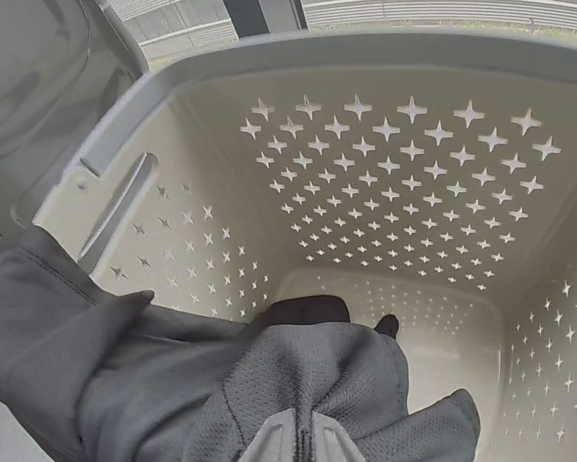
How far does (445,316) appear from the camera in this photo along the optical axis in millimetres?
399

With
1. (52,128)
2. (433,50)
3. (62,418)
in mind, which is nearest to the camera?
(62,418)

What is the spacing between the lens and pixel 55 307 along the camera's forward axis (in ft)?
0.525

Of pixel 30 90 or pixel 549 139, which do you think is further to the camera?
pixel 30 90

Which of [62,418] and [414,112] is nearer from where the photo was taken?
[62,418]

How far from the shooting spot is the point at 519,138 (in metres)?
0.192

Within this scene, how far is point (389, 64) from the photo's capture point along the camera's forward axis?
197 millimetres

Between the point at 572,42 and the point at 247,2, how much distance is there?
50.7 centimetres

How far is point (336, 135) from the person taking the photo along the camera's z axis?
0.845 feet

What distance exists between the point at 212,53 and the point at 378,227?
9.12 inches

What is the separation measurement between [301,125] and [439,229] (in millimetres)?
168

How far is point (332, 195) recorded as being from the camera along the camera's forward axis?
32.8 centimetres

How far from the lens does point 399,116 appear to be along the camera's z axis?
222mm

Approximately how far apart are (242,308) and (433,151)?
0.944 feet

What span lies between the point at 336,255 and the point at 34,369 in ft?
1.183

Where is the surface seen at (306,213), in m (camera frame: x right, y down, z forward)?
(0.020, -0.019, 0.372)

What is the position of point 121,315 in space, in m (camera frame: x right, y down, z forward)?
(-0.092, 0.046, 0.168)

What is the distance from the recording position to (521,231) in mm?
250

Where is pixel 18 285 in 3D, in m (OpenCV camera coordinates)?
(-0.154, 0.030, 0.156)

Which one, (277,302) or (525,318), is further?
(277,302)

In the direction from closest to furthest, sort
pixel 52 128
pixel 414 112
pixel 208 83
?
1. pixel 414 112
2. pixel 208 83
3. pixel 52 128

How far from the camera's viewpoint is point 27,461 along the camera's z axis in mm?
443

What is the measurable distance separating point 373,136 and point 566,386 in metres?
0.246
